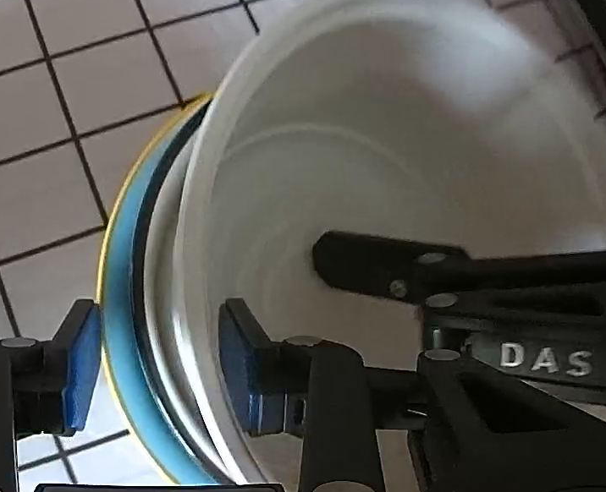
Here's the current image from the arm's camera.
nearest to cam (point x=21, y=332|point x=149, y=19) ... point x=21, y=332
nearest to cam (point x=55, y=377|point x=544, y=210) ... point x=55, y=377
nearest to cam (point x=419, y=181|point x=239, y=28) ... point x=419, y=181
distance point x=419, y=181 to point x=544, y=210 ... 4 cm
distance from camera to point x=297, y=187 ... 20 cm
range point x=21, y=332 to point x=149, y=19 ... 15 cm
Euclidean distance point x=55, y=377 to point x=239, y=28 ... 22 cm
